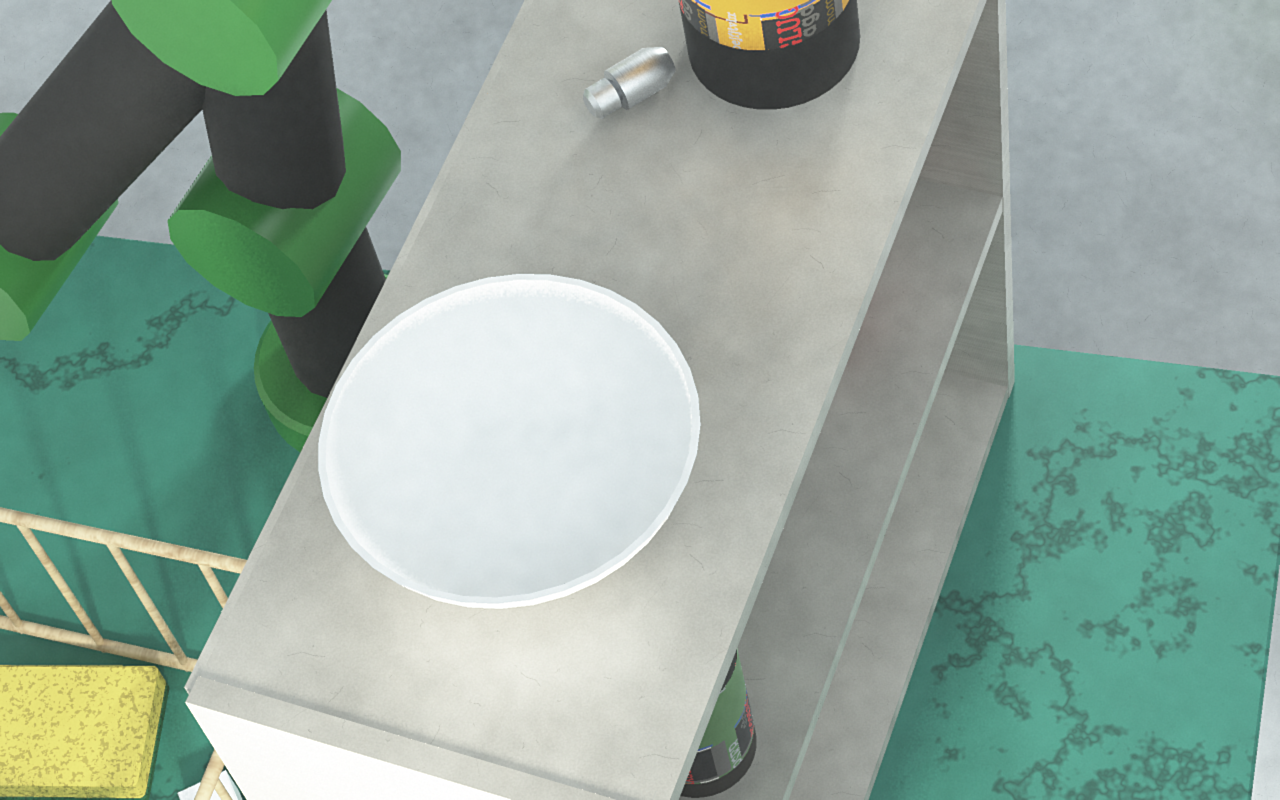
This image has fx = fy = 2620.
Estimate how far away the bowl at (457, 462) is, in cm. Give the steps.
Physical size ≈ 14.9 cm
Opposite edges: (332, 517), (687, 364)
Size in the image = √((687 - 332)² + (517 - 364)²) = 387 px
Distance from the camera = focal length × physical size / size in the image = 2620 × 14.9 / 387 = 100.9 cm
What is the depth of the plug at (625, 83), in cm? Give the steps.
Physical size ≈ 4.2 cm
Opposite edges: (587, 107), (670, 57)
Size in the image = √((670 - 587)² + (107 - 57)²) = 97 px
Distance from the camera = focal length × physical size / size in the image = 2620 × 4.2 / 97 = 113.4 cm
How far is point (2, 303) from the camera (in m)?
1.44
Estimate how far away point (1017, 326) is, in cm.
241.6
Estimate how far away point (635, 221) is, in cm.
111.0
